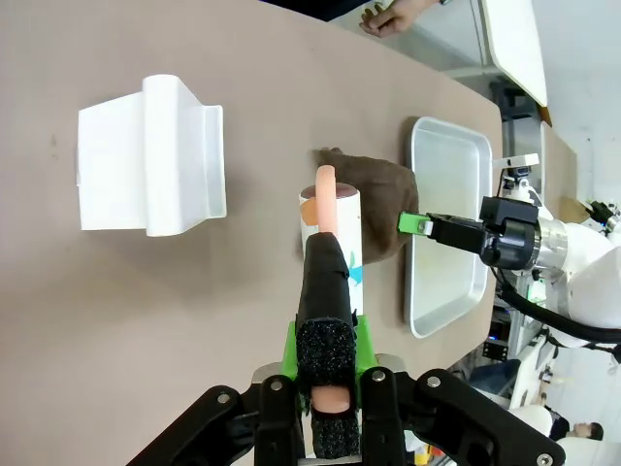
The vector from the roller at pixel column 329, row 218 to the brown cloth at pixel column 383, row 193 has a length of 0.225 m.
Between the spot at pixel column 295, row 126 and the spot at pixel column 223, row 120, the distance is 0.090 m.
In the comparison between the brown cloth at pixel column 383, row 193 and the roller at pixel column 329, row 218, the closer to the camera is the roller.
The depth of the spot at pixel column 448, row 97 is 0.602 m.
Seen from the camera, the spot at pixel column 335, row 351 lies at a depth of 0.114 m.
